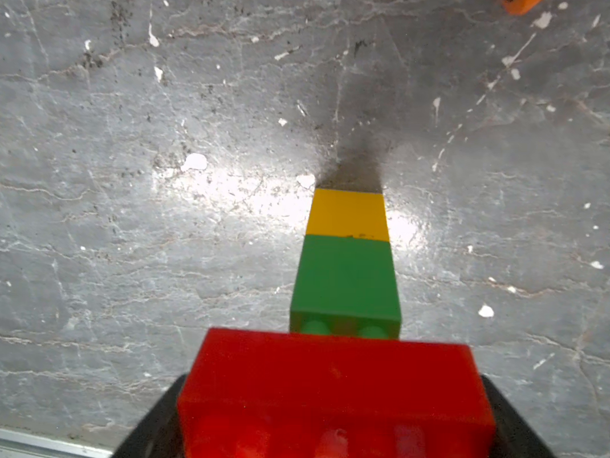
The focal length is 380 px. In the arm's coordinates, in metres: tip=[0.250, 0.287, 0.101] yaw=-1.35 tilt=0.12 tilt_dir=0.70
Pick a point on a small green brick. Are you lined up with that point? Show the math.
Small green brick: pixel (346, 286)
Going straight down, the gripper lands at: (338, 393)
Gap right in the image ~ 0.001 m
Gap up in the image ~ 0.009 m
Image right, in the arm's axes = (cos(yaw), sin(yaw)) = (cos(-1.35), sin(-1.35)) = (0.219, -0.976)
Image up, in the arm's axes = (-sin(yaw), cos(yaw)) = (0.976, 0.219)
Move = gap right * image right + gap up * image up = 0.001 * (0.219, -0.976) + 0.009 * (0.976, 0.219) = (0.009, 0.001) m
Goal = tip + move = (0.250, 0.287) + (0.009, 0.001) = (0.259, 0.288) m
Distance to move = sqrt(0.009**2 + 0.001**2) = 0.009 m
Lined up (within 0.02 m)? 0.009 < 0.02, so yes
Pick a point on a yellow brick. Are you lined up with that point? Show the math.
Yellow brick: pixel (346, 215)
Going straight down, the gripper lands at: (338, 393)
Gap right in the image ~ 0.000 m
Gap up in the image ~ 0.012 m
Image right, in the arm's axes = (cos(yaw), sin(yaw)) = (cos(-1.35), sin(-1.35)) = (0.219, -0.976)
Image up, in the arm's axes = (-sin(yaw), cos(yaw)) = (0.976, 0.219)
Move = gap right * image right + gap up * image up = 0.000 * (0.219, -0.976) + 0.012 * (0.976, 0.219) = (0.012, 0.003) m
Goal = tip + move = (0.250, 0.287) + (0.012, 0.003) = (0.262, 0.290) m
Distance to move = sqrt(0.012**2 + 0.003**2) = 0.012 m
Lined up (within 0.02 m)? 0.012 < 0.02, so yes
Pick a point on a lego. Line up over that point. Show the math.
Lego: pixel (350, 426)
Going straight down, the gripper lands at: (338, 393)
Gap right in the image ~ 0.003 m
Gap up in the image ~ 0.010 m (measured parallel to the ground, though from here the point appears below the landing spot)
Image right, in the arm's axes = (cos(yaw), sin(yaw)) = (cos(-1.35), sin(-1.35)) = (0.219, -0.976)
Image up, in the arm's axes = (-sin(yaw), cos(yaw)) = (0.976, 0.219)
Move = gap right * image right + gap up * image up = 0.003 * (0.219, -0.976) + 0.010 * (0.976, 0.219) = (0.010, -0.001) m
Goal = tip + move = (0.250, 0.287) + (0.010, -0.001) = (0.260, 0.286) m
Distance to move = sqrt(0.010**2 + (-0.001)**2) = 0.010 m
Lined up before the move (within 0.02 m)? 0.010 < 0.02, so yes
